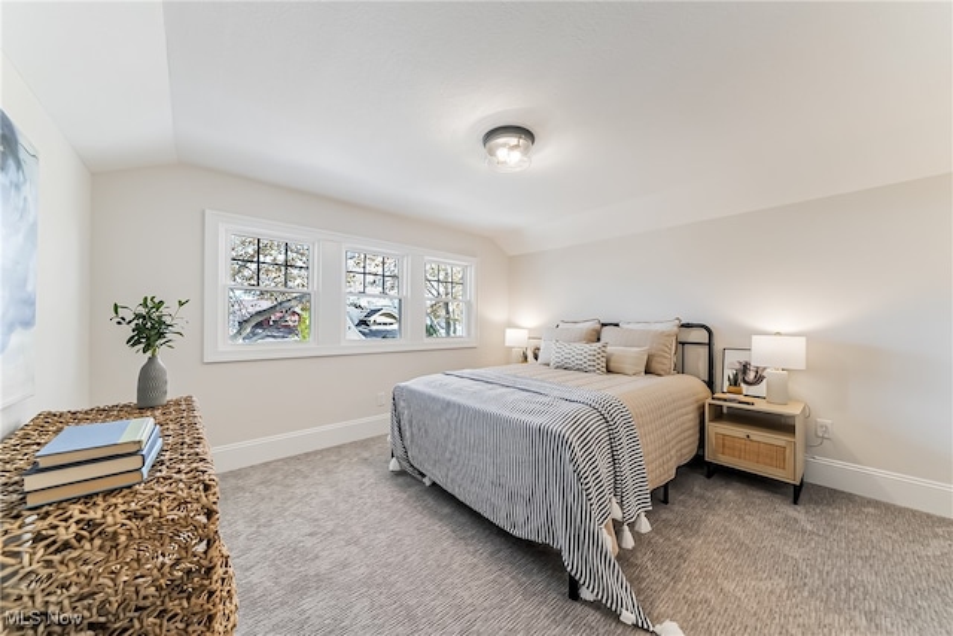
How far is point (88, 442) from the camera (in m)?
0.959
